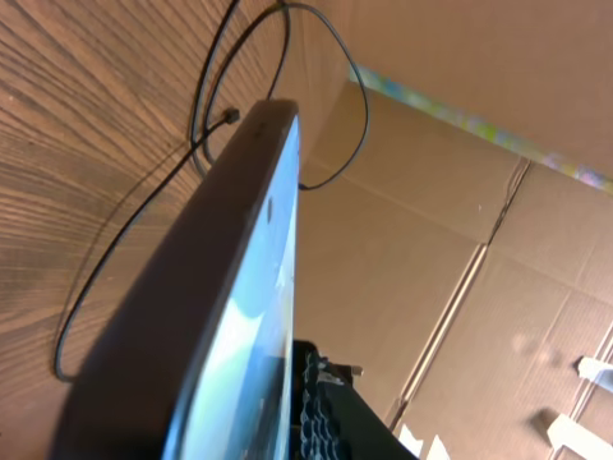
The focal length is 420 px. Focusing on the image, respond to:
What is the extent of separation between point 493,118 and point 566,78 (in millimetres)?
199

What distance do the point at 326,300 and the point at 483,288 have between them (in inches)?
13.35

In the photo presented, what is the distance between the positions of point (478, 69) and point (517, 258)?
418 mm

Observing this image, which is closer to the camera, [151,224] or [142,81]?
[142,81]

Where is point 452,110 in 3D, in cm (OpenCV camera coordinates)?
(30.9, -25.4, 91.3)

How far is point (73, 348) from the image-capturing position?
340mm

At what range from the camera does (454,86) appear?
81.9cm

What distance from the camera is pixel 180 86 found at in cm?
31.2

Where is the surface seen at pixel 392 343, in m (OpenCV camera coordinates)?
(0.187, 0.249, 0.934)

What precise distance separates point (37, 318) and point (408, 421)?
84.3 centimetres

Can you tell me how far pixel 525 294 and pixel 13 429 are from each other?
3.060 ft

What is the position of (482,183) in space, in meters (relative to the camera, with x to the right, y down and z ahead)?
(0.380, -0.102, 0.941)

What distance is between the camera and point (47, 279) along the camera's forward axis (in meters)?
0.27

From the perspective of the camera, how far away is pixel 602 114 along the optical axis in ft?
2.33

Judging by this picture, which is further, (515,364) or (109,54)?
(515,364)

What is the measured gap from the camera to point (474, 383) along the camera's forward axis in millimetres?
921

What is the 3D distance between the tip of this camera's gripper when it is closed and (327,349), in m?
0.88

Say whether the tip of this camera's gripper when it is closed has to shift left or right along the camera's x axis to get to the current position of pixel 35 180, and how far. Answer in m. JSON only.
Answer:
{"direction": "left", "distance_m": 0.140}

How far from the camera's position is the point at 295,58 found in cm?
54.0

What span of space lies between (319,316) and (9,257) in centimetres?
77.1

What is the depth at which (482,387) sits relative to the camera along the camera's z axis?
921 mm

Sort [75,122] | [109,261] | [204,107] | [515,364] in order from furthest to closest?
[515,364], [204,107], [109,261], [75,122]

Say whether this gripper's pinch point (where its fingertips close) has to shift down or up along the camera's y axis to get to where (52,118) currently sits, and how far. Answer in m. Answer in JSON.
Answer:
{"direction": "up", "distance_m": 0.093}

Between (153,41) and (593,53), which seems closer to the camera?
(153,41)

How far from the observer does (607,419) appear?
90.5 cm

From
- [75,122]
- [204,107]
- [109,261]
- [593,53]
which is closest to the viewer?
[75,122]

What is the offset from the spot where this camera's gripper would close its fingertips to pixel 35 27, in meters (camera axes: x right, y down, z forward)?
(-0.112, -0.125, 0.080)
